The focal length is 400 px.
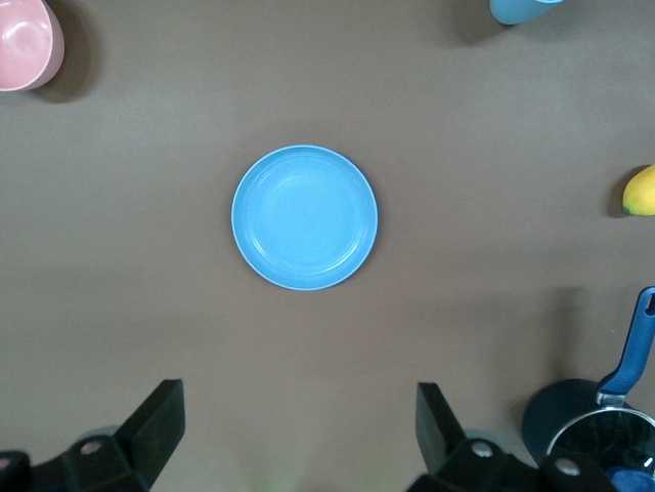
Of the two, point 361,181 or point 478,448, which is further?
point 361,181

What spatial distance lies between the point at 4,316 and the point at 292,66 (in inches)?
22.72

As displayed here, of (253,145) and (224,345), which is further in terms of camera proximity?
(224,345)

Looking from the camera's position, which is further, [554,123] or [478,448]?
[554,123]

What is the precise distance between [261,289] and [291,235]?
0.096 metres

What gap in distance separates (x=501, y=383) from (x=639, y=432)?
0.176 meters

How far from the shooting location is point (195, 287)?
1.939ft

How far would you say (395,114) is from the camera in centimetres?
53.5

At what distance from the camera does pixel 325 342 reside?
1.982 ft

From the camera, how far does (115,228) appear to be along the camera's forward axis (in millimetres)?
575

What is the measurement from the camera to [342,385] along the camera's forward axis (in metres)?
0.618

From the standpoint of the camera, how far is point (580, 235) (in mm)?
563

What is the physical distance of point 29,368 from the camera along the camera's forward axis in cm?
62.4

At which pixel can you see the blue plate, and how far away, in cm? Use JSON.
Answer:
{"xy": [303, 218], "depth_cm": 55.9}

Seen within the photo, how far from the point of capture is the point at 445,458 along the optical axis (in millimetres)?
113

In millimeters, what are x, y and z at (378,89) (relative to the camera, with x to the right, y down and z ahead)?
(64, -211, 529)

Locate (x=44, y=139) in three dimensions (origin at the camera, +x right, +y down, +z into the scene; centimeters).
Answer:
(-40.2, -15.2, 55.2)

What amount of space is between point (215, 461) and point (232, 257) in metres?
0.350
